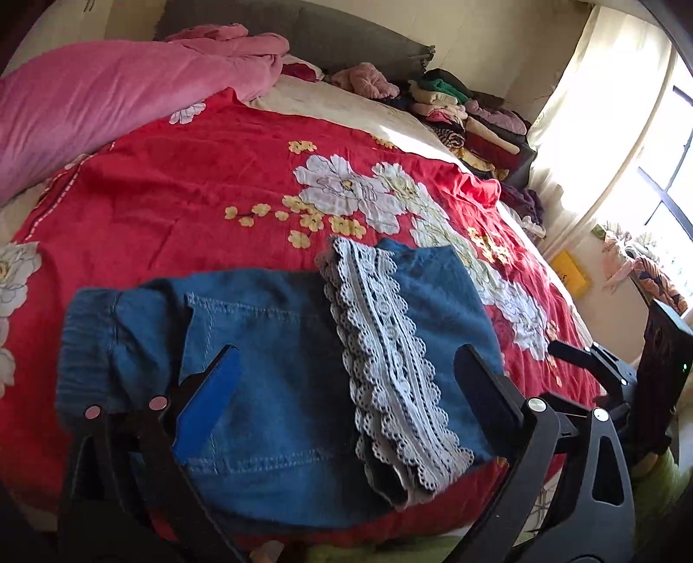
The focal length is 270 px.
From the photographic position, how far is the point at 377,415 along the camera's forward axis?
0.149 meters

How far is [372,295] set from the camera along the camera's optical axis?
0.650 feet

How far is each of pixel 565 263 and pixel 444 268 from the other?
5.464 feet

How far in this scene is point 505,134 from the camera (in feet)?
5.008

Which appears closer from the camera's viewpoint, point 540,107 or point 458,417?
point 458,417

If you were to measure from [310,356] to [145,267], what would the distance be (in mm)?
151

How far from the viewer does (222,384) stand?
88 mm

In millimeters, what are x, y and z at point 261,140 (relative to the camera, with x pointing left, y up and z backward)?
(117, 190, -325)

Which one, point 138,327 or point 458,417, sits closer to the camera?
point 138,327

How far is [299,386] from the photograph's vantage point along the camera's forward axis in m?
0.156

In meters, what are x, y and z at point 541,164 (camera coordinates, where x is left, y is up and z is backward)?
(-1.486, 0.847, -1.494)

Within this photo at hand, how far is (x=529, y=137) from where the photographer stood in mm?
1538

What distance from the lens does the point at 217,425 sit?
10.6 centimetres

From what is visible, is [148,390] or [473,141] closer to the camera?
[148,390]

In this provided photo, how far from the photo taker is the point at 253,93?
0.603m

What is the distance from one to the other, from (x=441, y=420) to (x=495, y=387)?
0.113m

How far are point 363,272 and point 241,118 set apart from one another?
45.9 cm
